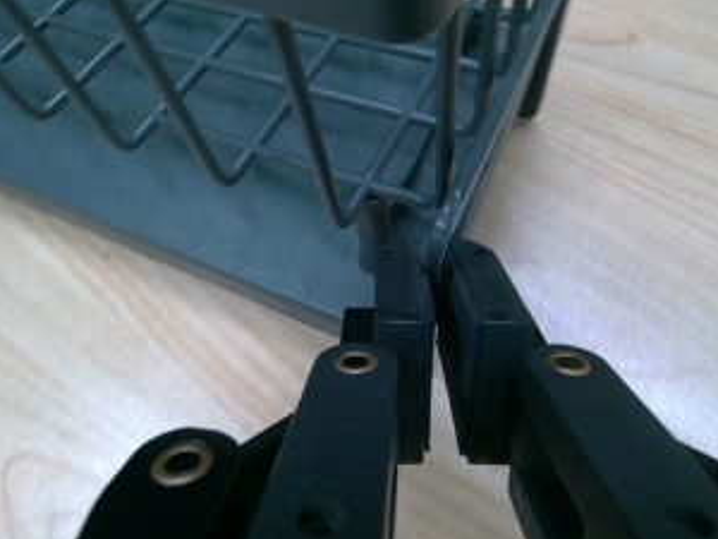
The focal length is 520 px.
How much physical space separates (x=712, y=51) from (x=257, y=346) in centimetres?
17.8

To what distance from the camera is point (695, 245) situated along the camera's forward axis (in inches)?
5.49

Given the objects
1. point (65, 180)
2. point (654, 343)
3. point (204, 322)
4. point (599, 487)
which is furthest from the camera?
point (65, 180)

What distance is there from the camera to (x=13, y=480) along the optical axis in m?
0.14

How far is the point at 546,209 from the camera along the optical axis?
15.1cm

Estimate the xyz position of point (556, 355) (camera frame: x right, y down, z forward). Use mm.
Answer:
(28, 12, 72)

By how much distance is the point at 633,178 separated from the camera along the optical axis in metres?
0.15

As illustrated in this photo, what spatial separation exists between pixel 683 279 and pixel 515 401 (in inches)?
3.57

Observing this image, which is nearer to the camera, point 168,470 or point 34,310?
point 168,470

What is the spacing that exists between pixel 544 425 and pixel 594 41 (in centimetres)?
16.2

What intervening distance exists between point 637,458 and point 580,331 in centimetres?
8.7

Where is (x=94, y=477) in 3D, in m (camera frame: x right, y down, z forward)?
(-0.067, 0.053, 0.136)

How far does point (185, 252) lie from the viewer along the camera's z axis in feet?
0.48

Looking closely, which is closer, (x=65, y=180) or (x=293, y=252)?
(x=293, y=252)

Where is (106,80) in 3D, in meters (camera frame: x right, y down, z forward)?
(-0.089, -0.067, 0.187)

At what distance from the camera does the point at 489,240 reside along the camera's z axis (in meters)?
0.15

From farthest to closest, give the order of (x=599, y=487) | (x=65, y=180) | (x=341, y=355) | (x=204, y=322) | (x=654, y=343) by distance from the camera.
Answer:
1. (x=65, y=180)
2. (x=204, y=322)
3. (x=654, y=343)
4. (x=341, y=355)
5. (x=599, y=487)

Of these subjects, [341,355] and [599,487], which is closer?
[599,487]

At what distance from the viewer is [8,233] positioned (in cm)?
17.6

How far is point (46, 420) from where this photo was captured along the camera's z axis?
144 millimetres

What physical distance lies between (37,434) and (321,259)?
0.295 ft

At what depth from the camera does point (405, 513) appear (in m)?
0.12

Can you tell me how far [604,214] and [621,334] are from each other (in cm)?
3.7
